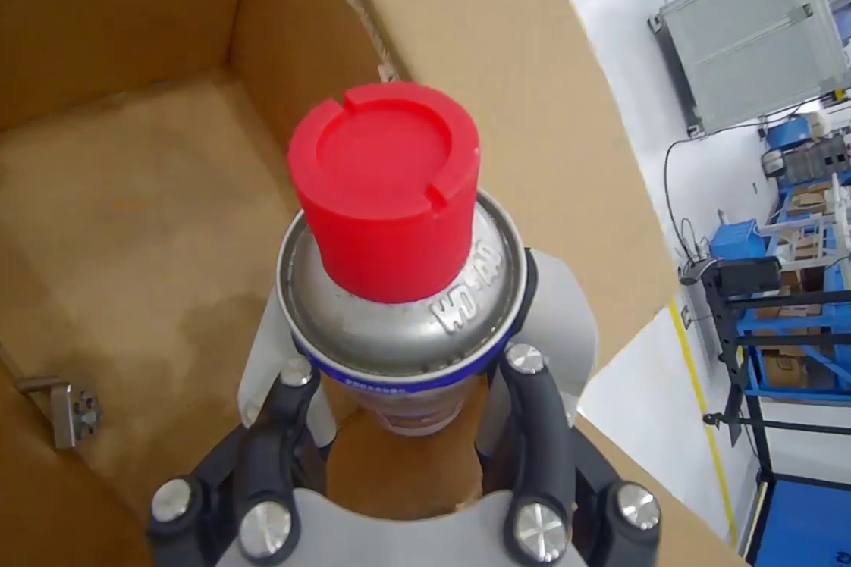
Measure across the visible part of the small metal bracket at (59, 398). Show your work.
True size ≈ 4.3 cm
Endpoints: (45, 376), (85, 437)
Apparent size = √((85 - 45)² + (437 - 376)²) = 73 px
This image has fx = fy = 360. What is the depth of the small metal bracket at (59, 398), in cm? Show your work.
Depth = focal length · true size / apparent size = 360 · 4.3 / 73 = 21.2 cm
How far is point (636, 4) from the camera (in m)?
2.23
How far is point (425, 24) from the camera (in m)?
0.17
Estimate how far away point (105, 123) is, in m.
0.23
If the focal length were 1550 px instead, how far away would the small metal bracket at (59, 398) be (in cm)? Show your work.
Depth = focal length · true size / apparent size = 1550 · 4.3 / 73 = 91.3 cm
